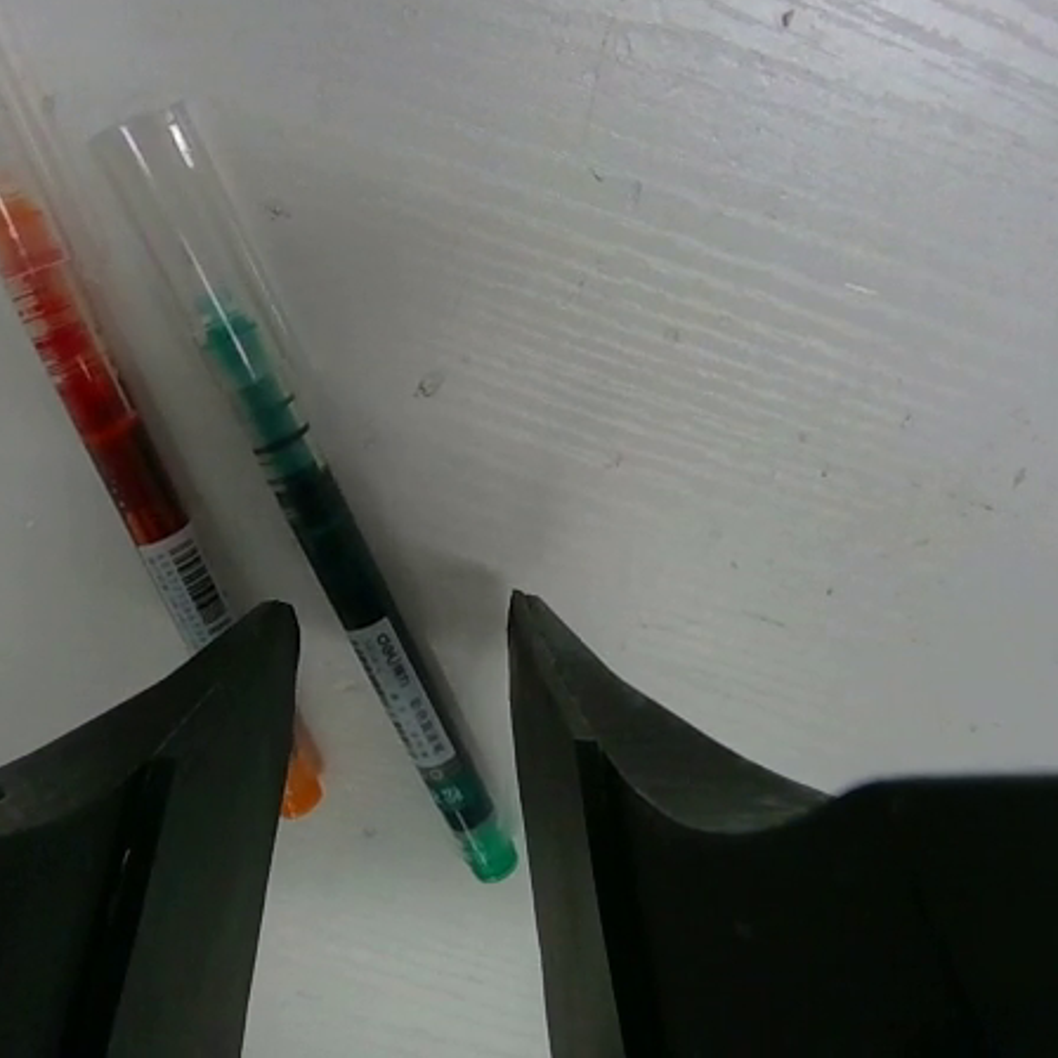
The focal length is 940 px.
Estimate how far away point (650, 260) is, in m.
0.14
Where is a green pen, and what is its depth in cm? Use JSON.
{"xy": [154, 159], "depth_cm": 13.4}
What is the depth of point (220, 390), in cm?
14.5
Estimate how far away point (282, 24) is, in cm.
12.8
